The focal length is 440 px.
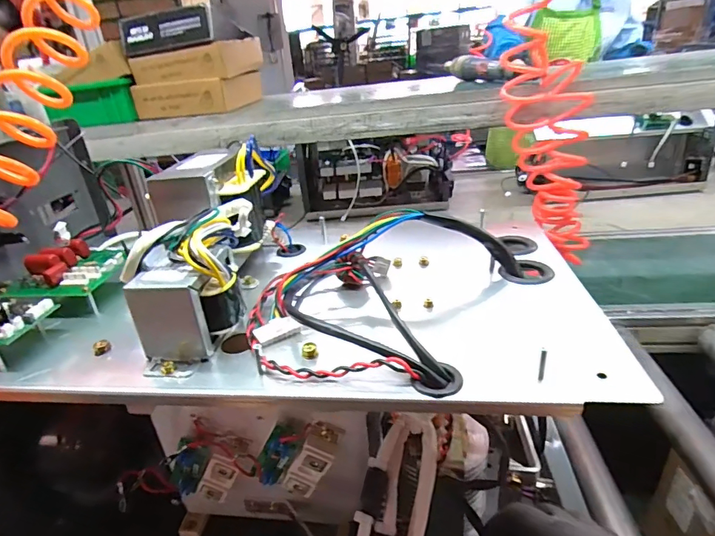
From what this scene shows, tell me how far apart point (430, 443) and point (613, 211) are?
1.10 metres

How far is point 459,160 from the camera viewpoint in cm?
182.3

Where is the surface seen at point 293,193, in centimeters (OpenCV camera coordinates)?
(-22.9, -26.1, 154.0)

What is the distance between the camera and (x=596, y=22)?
4.713 ft

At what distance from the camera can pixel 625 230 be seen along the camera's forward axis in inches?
44.21

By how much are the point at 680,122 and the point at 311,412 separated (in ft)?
4.37

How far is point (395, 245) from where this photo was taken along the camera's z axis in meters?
0.41

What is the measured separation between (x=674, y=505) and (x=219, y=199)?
1.26 m

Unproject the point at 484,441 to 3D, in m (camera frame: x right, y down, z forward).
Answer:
(0.119, 0.164, 0.423)

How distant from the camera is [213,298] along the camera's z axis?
291mm

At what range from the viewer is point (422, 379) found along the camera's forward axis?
10.19 inches

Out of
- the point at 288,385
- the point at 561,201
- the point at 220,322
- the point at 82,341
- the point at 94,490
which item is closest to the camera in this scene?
the point at 288,385

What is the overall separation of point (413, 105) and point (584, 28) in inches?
43.33

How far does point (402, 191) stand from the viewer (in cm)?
137.1

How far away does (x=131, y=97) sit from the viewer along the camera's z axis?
73.8 centimetres

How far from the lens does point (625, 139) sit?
1246mm

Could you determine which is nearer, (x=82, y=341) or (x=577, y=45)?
(x=82, y=341)

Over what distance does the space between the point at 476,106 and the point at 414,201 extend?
708mm

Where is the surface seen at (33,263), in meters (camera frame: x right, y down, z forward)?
(-0.282, -0.004, 0.371)

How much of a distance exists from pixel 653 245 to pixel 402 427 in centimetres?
93.9

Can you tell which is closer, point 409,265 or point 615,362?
point 615,362

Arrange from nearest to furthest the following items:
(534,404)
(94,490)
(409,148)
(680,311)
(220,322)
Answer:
(534,404) < (220,322) < (94,490) < (680,311) < (409,148)
